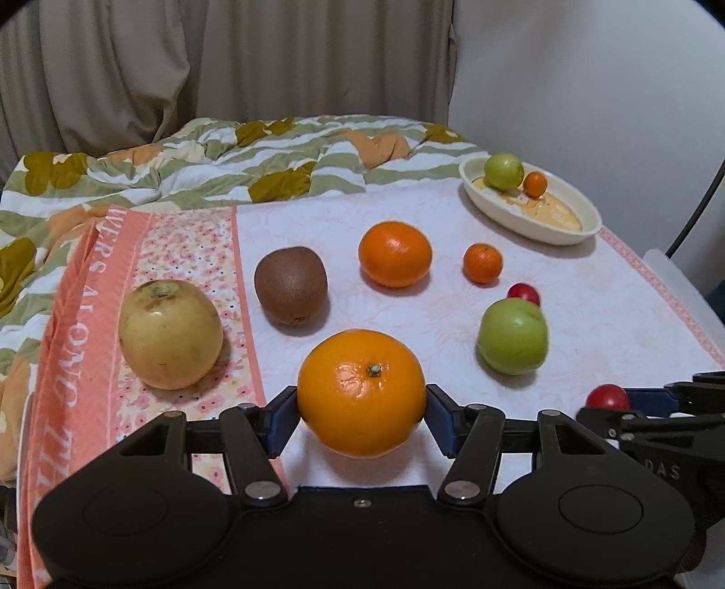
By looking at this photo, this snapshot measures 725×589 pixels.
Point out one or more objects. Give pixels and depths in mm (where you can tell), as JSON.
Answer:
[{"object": "rumpled flowered quilt", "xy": [226, 158]}, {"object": "white cloth", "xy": [588, 325], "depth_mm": 264}, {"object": "yellow fruit", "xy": [171, 335], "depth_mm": 170}, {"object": "pink patterned cloth strip", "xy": [91, 318], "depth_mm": 228}]

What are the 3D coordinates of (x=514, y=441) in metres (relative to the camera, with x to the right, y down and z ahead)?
(0.048, 0.040, 0.095)

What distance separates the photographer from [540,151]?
36.91 inches

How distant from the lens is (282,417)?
11.8 cm

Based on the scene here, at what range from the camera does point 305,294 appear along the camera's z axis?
0.740 ft

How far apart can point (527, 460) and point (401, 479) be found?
8.1 cm

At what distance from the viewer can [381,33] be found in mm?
1069

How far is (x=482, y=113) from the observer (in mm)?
1123

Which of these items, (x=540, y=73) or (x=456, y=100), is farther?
(x=456, y=100)

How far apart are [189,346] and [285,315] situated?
7.0cm

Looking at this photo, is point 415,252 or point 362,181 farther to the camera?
point 362,181

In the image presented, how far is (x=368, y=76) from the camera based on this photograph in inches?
47.92

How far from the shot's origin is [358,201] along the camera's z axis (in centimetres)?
36.6

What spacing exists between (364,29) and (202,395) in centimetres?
149.2

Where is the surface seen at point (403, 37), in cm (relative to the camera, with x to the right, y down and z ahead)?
(17.7, -121.7, 110.0)

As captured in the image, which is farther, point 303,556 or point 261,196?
point 261,196

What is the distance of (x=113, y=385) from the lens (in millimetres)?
193

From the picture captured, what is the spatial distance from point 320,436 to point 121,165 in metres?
1.026
